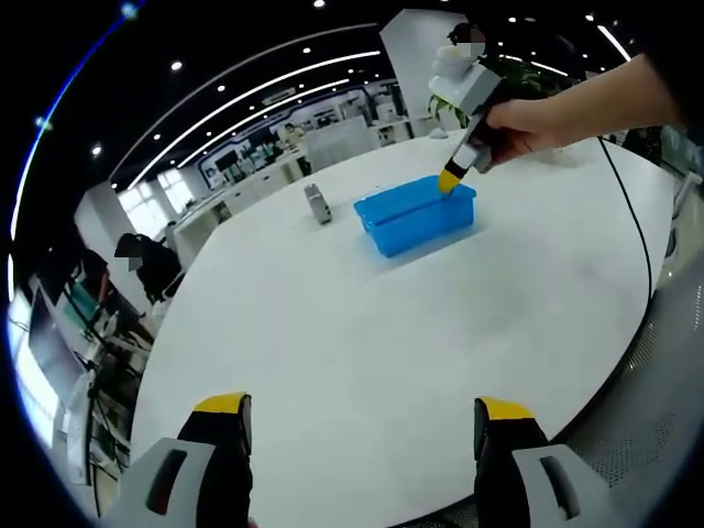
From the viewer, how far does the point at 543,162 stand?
0.444 metres

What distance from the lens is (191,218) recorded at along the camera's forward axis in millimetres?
2256

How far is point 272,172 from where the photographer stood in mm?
2183

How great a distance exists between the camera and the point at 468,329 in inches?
8.08

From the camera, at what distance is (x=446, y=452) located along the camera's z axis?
13.2 cm

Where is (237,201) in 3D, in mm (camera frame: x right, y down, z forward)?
(-1440, -920, 2222)

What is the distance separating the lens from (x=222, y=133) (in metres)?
3.716

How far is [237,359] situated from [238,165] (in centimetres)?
538.2

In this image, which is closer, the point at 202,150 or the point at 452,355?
the point at 452,355

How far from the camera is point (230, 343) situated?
11.76 inches

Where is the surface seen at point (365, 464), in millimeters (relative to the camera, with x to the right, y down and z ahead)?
(1, 143, 143)

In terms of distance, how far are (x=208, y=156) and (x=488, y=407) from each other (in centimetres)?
611.7

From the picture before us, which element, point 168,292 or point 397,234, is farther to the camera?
point 168,292

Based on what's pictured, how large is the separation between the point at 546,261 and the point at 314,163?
1.568 metres

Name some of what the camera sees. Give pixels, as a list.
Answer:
- thin black cable (624, 190)

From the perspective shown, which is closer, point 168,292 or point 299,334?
point 299,334

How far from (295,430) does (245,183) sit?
2.645 meters

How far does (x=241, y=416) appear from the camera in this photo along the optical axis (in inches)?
2.90
